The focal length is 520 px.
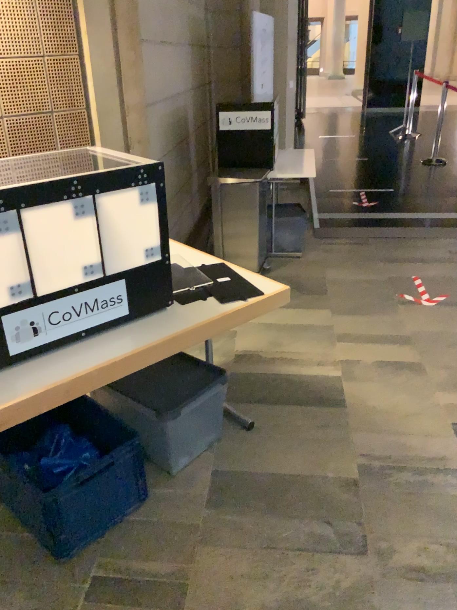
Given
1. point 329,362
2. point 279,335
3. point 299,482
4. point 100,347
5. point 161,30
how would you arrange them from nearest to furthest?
point 100,347 < point 299,482 < point 329,362 < point 279,335 < point 161,30

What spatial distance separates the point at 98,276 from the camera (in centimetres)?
166

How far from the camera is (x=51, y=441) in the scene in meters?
2.11

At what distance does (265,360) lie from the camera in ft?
9.69

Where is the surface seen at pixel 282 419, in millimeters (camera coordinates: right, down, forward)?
(256, 541, 2487)

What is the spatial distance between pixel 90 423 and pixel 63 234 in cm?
96

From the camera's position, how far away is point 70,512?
1803 mm

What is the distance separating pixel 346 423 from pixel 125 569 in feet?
3.79

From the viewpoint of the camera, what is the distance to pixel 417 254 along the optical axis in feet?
14.5

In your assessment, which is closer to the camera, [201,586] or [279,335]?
[201,586]

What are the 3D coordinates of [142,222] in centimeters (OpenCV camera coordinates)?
(-28, -27, 170)

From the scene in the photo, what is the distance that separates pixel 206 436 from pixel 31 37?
6.50 ft

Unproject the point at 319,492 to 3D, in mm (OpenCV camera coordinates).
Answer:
(354, 733, 2049)

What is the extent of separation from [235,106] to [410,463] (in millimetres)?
3079

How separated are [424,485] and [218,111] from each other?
314 centimetres

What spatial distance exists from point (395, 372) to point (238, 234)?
1638 millimetres

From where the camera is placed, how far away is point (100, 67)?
2.69 metres

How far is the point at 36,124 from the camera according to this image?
2531 mm

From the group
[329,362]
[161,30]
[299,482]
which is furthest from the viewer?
[161,30]

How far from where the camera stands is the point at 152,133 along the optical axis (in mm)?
4114

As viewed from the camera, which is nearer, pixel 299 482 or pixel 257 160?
pixel 299 482

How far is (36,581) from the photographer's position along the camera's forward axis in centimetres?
174

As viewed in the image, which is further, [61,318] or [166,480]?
[166,480]
